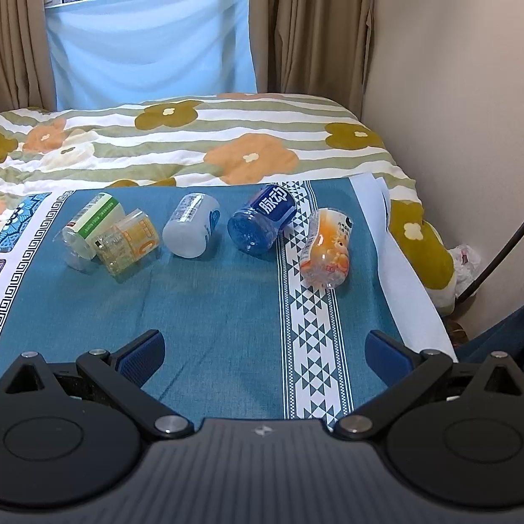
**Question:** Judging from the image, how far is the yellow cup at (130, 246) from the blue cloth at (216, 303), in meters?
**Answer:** 0.131 meters

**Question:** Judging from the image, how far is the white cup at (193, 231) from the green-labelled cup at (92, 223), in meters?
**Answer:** 0.149 meters

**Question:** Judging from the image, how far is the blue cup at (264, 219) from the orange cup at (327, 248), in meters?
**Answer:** 0.087 meters

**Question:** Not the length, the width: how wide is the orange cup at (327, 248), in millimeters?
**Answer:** 53 millimeters

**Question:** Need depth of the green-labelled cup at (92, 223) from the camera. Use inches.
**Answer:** 15.2 inches

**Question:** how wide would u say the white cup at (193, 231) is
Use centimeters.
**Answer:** 5.9 centimeters

